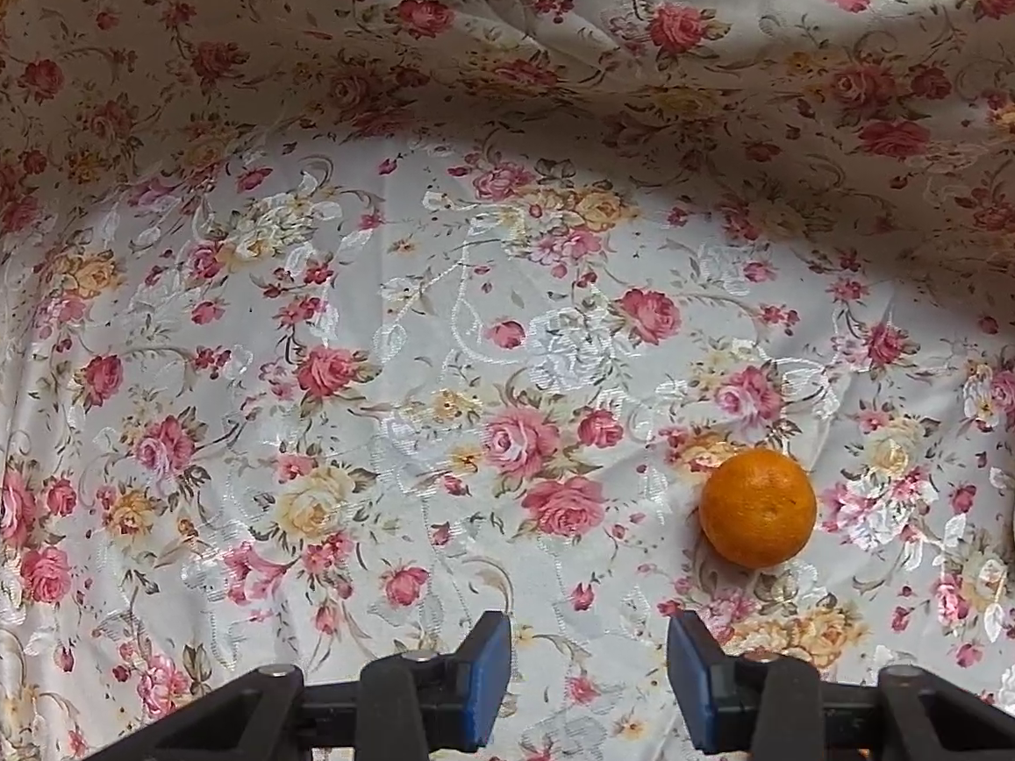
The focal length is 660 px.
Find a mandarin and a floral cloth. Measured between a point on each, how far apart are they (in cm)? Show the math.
Mandarin: at (758, 509), depth ≈ 22.2 cm
Floral cloth: at (348, 276), depth ≈ 25.7 cm
Difference across the image ≈ 18.8 cm
Depth difference = 25.7 - 22.2 = 3.5 cm
Straight-line distance = sqrt(difference across the image^2 + depth difference^2) = sqrt(18.8^2 + 3.5^2) = 19.1 cm
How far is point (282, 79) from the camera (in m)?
0.265
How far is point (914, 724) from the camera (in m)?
0.078
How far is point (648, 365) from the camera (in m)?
0.263
